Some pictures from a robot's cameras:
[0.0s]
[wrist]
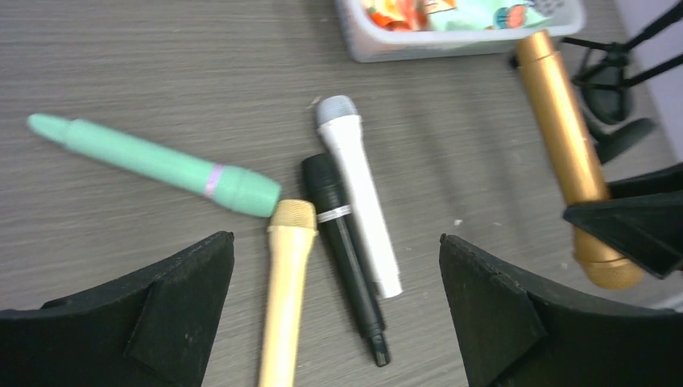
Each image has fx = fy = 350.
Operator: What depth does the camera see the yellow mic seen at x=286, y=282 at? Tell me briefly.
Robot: 33.9 centimeters, roughly.
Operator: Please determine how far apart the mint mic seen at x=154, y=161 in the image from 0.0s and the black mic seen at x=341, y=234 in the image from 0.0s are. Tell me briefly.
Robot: I get 19.7 centimeters.
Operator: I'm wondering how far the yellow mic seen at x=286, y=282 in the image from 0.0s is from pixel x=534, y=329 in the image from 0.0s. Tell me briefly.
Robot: Roughly 28.6 centimeters in a straight line.
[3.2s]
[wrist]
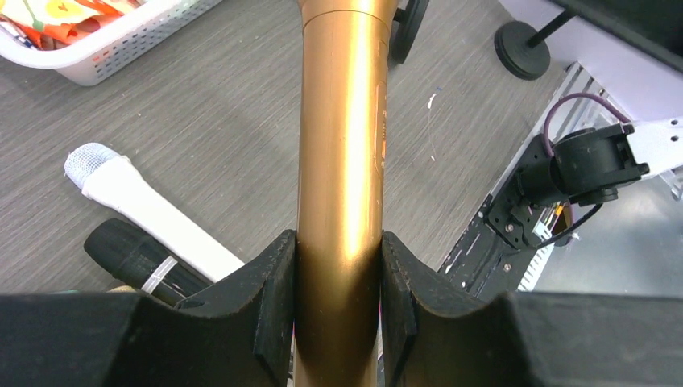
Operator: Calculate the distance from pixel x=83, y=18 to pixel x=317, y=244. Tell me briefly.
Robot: Approximately 32.8 centimeters.
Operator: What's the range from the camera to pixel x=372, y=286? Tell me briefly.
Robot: 12.5 centimeters or so.
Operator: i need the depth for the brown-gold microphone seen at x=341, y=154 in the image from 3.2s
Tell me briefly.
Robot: I'd say 12.3 centimeters.
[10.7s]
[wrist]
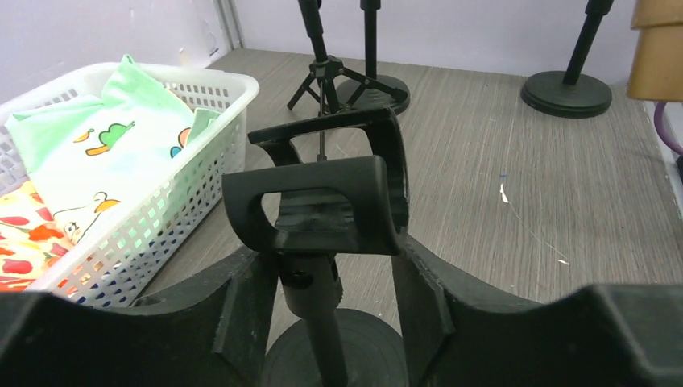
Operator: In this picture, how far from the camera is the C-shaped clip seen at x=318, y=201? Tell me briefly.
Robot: The C-shaped clip seen at x=318, y=201 sits about 10.2 centimeters away.
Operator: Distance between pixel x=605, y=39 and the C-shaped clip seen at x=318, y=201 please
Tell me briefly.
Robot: About 60.3 centimeters apart.
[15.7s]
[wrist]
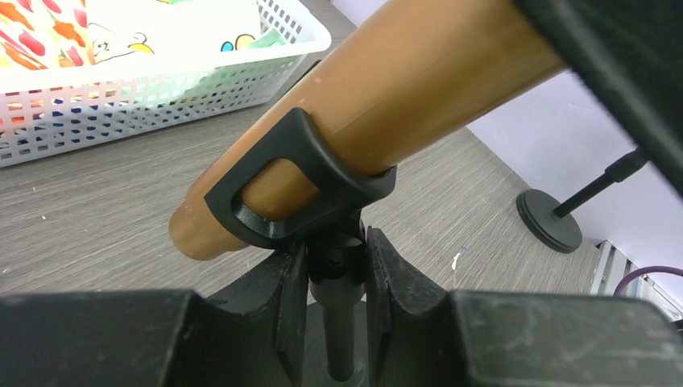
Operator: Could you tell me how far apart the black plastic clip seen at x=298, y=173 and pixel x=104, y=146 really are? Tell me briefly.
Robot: It's about 28.5 centimeters.
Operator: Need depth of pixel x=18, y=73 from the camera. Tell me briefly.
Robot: Depth: 18.6 centimeters.
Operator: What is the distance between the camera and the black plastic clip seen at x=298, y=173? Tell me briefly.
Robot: That's 9.6 centimeters.
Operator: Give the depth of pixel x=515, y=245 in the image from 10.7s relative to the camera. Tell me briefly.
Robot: Its depth is about 31.2 centimeters.
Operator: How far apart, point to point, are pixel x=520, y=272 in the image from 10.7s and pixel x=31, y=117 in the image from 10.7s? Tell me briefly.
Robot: Best guess: 51.3 centimeters.
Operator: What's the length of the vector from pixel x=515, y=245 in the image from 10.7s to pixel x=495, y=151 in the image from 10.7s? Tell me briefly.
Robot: They're about 14.0 centimeters apart.
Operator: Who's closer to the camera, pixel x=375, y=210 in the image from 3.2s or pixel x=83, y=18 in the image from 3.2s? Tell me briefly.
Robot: Should be pixel x=375, y=210 in the image from 3.2s.
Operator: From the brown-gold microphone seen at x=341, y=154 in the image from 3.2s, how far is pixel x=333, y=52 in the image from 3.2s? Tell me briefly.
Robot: ~3.7 centimeters
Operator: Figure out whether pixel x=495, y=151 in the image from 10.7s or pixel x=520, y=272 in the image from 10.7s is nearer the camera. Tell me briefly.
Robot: Pixel x=520, y=272 in the image from 10.7s, I think.
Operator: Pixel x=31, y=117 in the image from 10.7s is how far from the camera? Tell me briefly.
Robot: I'd estimate 37.0 centimeters.
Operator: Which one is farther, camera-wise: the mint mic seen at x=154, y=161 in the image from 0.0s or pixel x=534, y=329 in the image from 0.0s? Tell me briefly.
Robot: The mint mic seen at x=154, y=161 in the image from 0.0s is further away.
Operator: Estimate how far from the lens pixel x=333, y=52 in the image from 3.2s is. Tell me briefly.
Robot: Pixel x=333, y=52 in the image from 3.2s sits about 12.5 centimeters away.
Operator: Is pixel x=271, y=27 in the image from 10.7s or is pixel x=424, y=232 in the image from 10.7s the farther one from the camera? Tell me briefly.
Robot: It would be pixel x=271, y=27 in the image from 10.7s.
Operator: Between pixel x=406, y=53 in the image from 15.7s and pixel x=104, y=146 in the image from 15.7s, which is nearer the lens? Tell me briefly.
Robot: I'd say pixel x=406, y=53 in the image from 15.7s.
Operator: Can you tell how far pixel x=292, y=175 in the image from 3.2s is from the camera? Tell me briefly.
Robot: Estimated at 41.0 centimeters.
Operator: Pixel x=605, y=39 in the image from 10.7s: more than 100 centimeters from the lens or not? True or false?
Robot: false
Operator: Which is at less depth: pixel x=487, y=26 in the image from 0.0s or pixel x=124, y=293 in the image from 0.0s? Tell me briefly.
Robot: Pixel x=124, y=293 in the image from 0.0s is in front.
